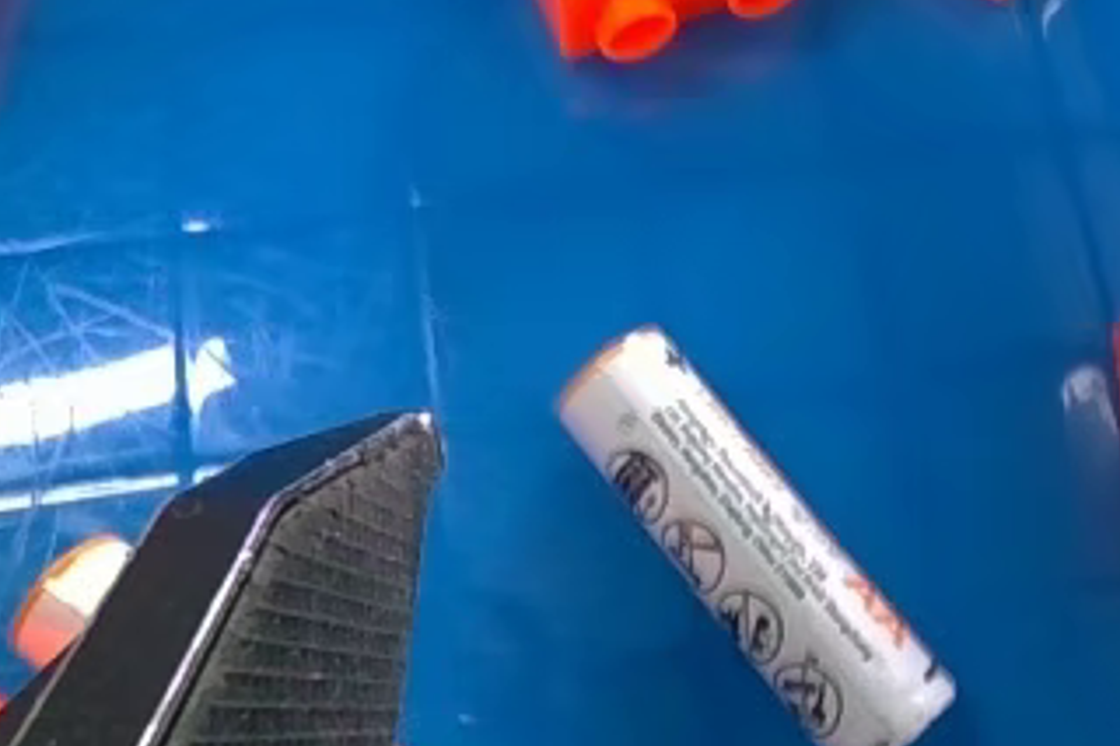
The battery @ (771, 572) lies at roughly 12.3cm from the camera.
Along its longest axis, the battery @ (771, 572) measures 4.4cm.
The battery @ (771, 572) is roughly 1.2cm across.
